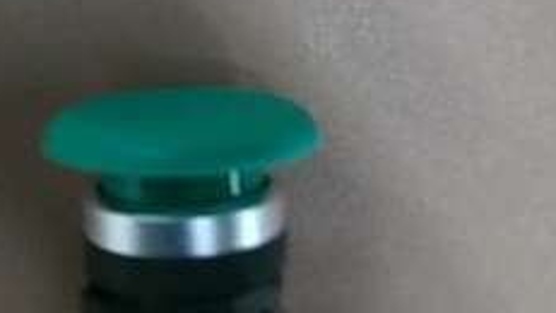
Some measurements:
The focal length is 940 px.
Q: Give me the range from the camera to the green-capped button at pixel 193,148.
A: 12.5 cm
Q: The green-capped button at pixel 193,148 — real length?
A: 3.7 cm
